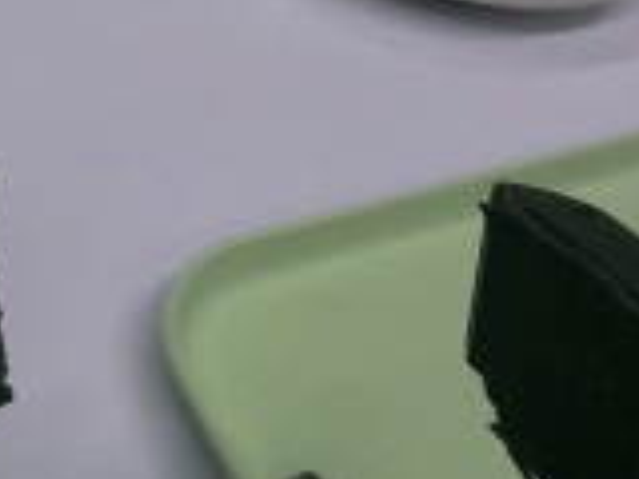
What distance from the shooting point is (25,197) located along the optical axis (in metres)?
0.247

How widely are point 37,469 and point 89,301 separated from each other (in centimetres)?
5.1

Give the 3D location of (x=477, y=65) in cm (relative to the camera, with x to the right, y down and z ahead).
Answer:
(5.9, -6.8, 35.2)

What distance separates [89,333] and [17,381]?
0.076 ft

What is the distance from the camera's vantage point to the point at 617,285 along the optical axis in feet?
0.281

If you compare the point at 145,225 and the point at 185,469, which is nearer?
the point at 185,469

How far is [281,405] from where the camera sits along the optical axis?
0.702 feet

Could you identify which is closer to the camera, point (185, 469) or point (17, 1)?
point (185, 469)

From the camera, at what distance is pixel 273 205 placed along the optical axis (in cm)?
26.9

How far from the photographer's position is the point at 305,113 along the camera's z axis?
0.306 meters

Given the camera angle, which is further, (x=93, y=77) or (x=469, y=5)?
(x=469, y=5)

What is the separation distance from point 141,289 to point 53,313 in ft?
0.083

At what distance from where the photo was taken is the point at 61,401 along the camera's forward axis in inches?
7.96

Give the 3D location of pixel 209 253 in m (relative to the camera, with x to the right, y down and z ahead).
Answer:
(-0.029, 0.004, 0.227)

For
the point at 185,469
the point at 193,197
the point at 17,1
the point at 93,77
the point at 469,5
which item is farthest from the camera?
the point at 469,5

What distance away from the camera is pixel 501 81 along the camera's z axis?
0.348 meters

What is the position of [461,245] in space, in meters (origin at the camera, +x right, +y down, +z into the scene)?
(0.040, 0.002, 0.270)

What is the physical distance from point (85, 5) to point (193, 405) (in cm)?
19.2

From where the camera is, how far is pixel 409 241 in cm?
26.5

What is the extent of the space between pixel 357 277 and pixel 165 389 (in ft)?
0.218

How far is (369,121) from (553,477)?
22.7 cm

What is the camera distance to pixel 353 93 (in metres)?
0.321

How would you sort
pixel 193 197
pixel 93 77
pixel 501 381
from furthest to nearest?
1. pixel 93 77
2. pixel 193 197
3. pixel 501 381
